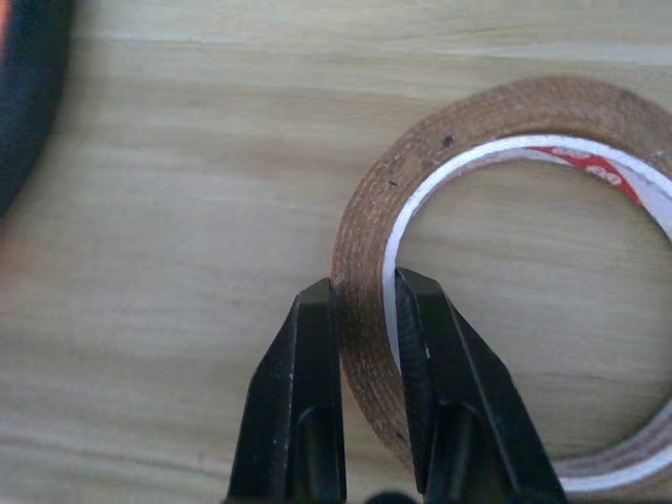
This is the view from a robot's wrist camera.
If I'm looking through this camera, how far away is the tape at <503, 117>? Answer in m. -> 0.101 m
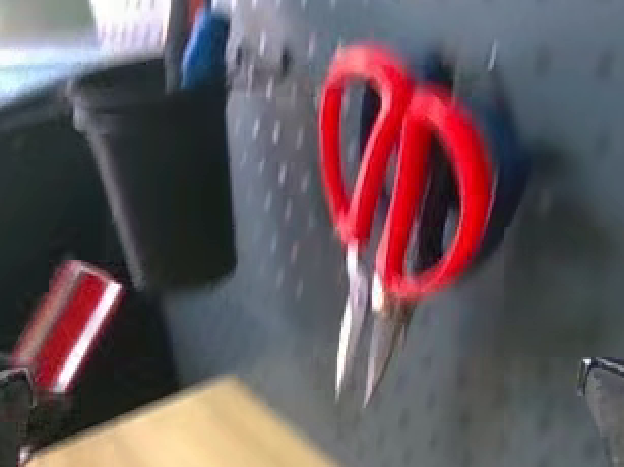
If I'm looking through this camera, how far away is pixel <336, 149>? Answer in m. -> 0.351 m
